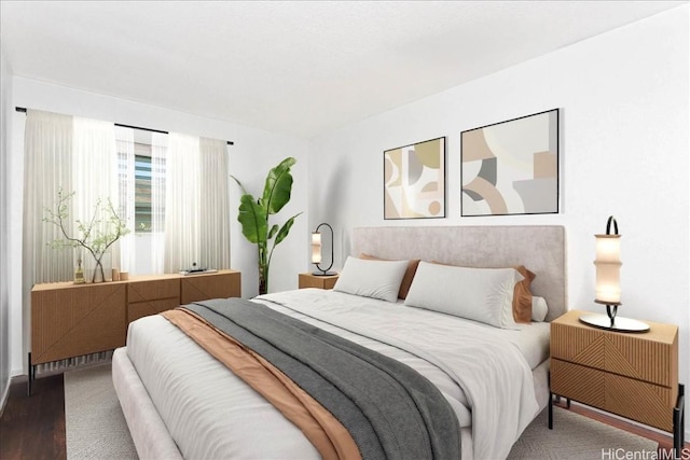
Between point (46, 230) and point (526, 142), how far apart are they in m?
4.11

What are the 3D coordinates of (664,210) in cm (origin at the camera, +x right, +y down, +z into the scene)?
(190, -12, 207)

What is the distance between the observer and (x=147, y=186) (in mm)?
3674

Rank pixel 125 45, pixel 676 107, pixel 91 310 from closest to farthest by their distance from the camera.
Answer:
pixel 676 107 → pixel 125 45 → pixel 91 310

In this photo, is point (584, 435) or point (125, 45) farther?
point (125, 45)

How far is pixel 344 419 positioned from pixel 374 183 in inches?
119

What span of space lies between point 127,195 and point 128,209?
14 centimetres

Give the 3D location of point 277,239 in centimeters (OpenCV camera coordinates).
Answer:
(-83, 12, 429)

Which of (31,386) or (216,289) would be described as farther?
(216,289)

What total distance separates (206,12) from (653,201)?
2928mm

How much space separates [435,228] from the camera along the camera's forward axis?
3.22m

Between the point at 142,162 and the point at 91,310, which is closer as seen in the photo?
the point at 91,310

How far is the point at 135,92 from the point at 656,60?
406cm

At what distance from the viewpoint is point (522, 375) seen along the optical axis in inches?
71.1

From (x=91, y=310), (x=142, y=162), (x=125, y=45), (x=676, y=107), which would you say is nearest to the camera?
(x=676, y=107)

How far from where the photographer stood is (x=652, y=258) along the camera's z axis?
211 cm

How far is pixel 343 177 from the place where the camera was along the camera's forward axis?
4371mm

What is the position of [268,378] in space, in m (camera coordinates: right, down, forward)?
(-0.32, 0.62, 1.45)

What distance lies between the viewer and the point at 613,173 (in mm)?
2266

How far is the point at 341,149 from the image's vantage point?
4.42 meters

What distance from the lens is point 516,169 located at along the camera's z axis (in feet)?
8.91

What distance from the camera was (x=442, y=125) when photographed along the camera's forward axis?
3.26 metres

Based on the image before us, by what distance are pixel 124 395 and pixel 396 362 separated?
1.56m
